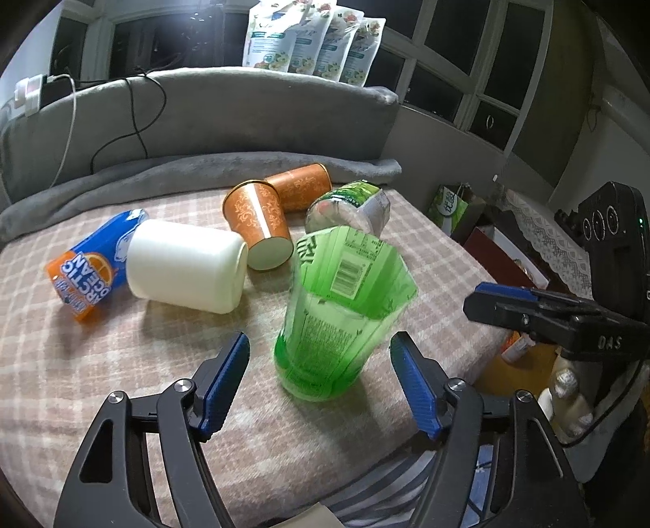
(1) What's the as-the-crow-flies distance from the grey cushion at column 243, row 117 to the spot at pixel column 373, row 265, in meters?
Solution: 0.369 m
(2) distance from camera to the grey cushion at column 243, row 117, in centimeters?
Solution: 34.8 cm
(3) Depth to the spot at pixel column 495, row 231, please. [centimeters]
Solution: 76.5 cm
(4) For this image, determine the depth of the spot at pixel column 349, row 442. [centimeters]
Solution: 15.6 cm
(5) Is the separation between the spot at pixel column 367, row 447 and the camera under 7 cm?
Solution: Nope
